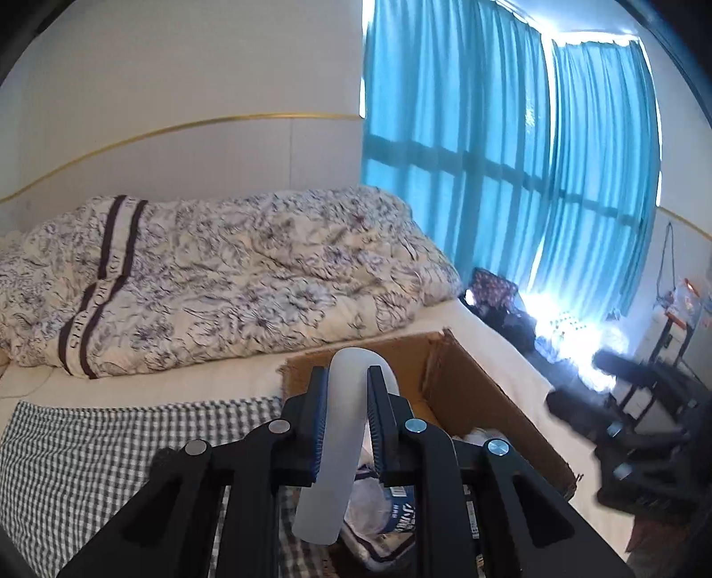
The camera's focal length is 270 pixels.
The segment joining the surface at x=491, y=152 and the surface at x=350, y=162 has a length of 98.0 centimetres.
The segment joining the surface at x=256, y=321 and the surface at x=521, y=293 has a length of 218.8 centimetres.
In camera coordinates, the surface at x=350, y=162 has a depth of 115.5 centimetres.
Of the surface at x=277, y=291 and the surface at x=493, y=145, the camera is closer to the surface at x=277, y=291.
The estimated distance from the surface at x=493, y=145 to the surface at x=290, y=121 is 124.6 centimetres.
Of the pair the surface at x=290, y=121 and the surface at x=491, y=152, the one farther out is the surface at x=491, y=152.
